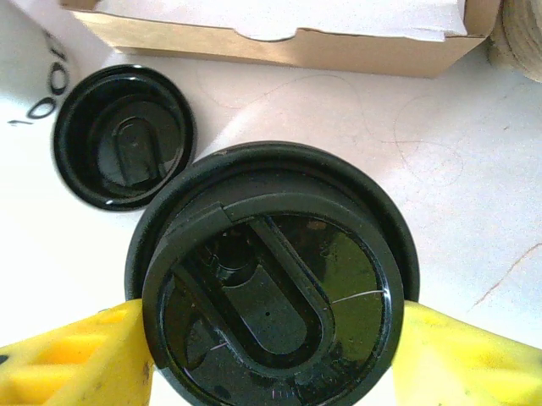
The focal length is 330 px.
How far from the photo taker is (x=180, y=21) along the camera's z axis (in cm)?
18.8

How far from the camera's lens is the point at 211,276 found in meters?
0.08

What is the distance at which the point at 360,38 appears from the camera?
0.16 meters

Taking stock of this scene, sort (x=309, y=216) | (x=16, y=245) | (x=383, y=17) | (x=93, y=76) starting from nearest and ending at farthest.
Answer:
(x=309, y=216) < (x=383, y=17) < (x=93, y=76) < (x=16, y=245)

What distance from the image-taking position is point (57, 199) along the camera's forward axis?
0.746 feet

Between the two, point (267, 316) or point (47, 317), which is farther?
point (47, 317)

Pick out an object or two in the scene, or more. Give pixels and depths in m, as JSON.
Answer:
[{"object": "cardboard box", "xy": [279, 46], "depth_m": 0.179}, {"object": "round black lid", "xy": [271, 280], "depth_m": 0.082}]

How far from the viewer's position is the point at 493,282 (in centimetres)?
21.1

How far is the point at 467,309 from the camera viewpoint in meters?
0.21

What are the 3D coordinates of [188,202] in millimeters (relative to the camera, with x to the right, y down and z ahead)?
(-22, 0, 92)

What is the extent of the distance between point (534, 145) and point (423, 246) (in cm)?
9.3

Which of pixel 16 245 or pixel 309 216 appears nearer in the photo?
pixel 309 216

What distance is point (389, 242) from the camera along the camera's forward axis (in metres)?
0.10

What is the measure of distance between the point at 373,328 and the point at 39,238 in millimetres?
236

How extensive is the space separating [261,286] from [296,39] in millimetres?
134

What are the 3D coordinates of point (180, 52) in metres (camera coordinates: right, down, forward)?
(-0.055, -0.093, 0.205)

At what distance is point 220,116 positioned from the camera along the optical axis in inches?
8.58
